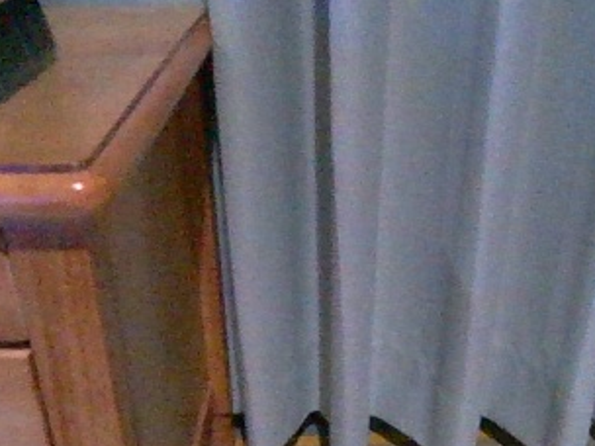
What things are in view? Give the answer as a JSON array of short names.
["wooden furniture with drawers", "curtain", "dark object"]
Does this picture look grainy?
Yes, the picture looks grainy.
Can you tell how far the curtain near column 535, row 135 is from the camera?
72.1 cm
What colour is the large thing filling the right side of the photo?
Pale bluish grey
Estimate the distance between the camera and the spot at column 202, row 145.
73.2 cm
